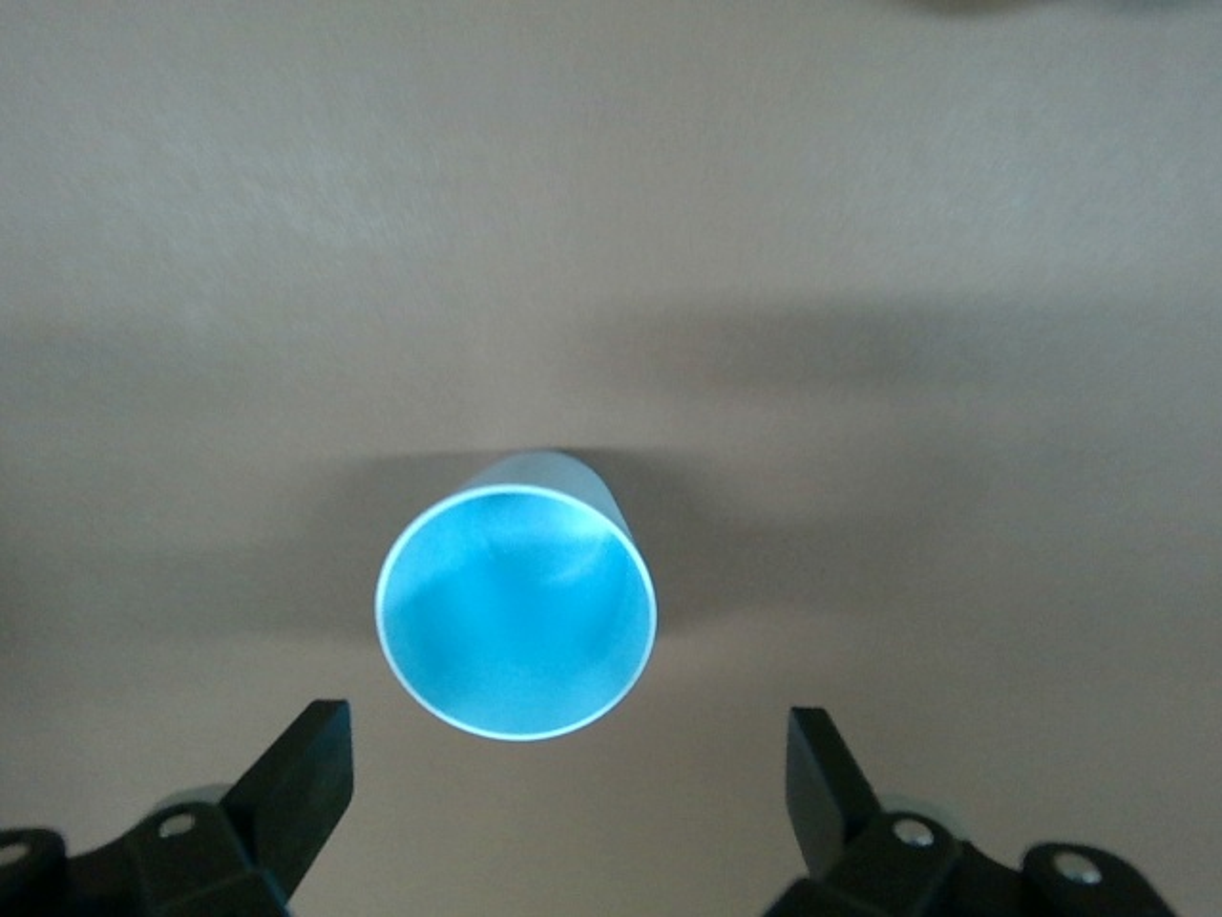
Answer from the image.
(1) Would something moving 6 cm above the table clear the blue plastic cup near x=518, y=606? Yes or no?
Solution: No
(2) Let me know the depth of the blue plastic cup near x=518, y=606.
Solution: 27.6 cm
